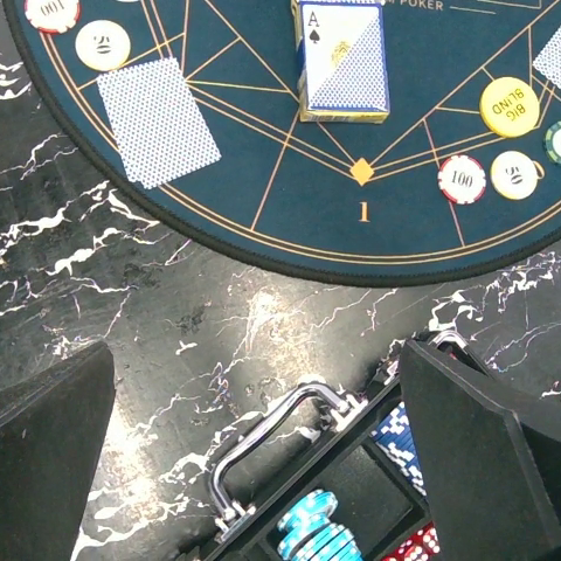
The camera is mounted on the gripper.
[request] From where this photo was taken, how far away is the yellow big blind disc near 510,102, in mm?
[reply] 415
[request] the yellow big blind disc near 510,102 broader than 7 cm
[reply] no
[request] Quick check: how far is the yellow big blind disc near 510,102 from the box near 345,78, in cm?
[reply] 14.5
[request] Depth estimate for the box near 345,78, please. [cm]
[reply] 38.2
